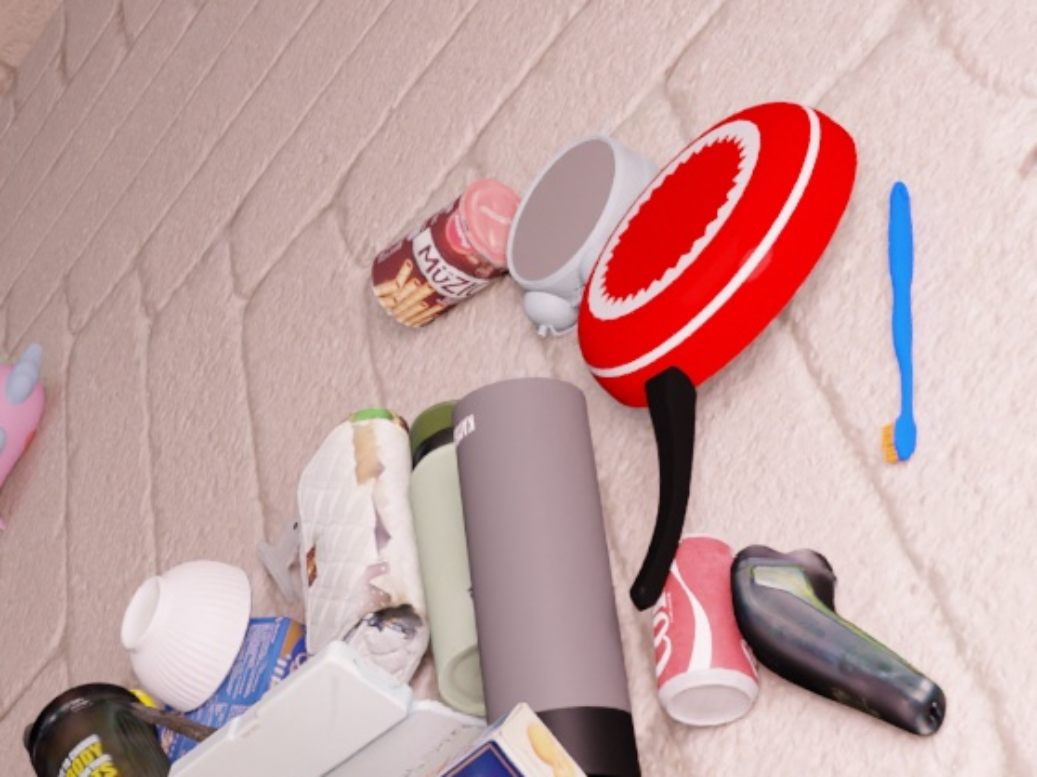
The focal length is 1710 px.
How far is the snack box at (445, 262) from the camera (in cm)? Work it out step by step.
Edge pixels: (379, 304), (519, 197)
Actual size ≈ 13.5 cm
Apparent size = √((519 − 379)² + (304 − 197)²) = 176 px
Depth = focal length × actual size ÷ apparent size = 1710 × 13.5 ÷ 176 = 131.2 cm
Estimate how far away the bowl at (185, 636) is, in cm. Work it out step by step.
Edge pixels: (189, 561), (189, 711)
Actual size ≈ 11.4 cm
Apparent size = 711 − 561 = 150 px
Depth = focal length × actual size ÷ apparent size = 1710 × 11.4 ÷ 150 = 130.0 cm
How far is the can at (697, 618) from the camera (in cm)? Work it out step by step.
Edge pixels: (686, 536), (722, 725)
Actual size ≈ 10.5 cm
Apparent size = √((722 − 686)² + (725 − 536)²) = 192 px
Depth = focal length × actual size ÷ apparent size = 1710 × 10.5 ÷ 192 = 93.5 cm
